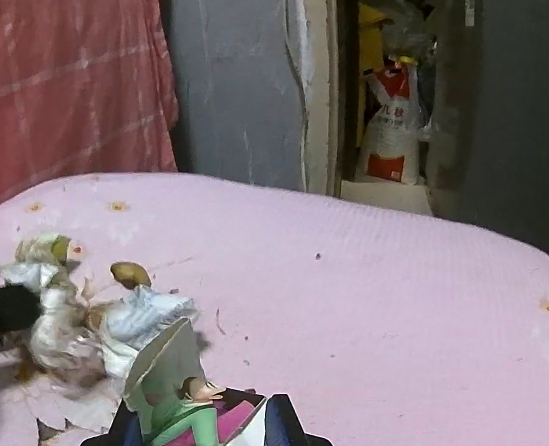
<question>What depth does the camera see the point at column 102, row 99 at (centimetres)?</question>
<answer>43.5 cm</answer>
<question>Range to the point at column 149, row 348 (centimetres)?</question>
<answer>10.8 cm</answer>
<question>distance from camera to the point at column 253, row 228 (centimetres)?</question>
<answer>23.4 cm</answer>
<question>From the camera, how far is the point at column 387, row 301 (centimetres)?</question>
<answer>17.3 cm</answer>
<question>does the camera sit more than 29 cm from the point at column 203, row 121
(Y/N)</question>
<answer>Y</answer>
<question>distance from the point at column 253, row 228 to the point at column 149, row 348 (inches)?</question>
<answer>5.2 in</answer>
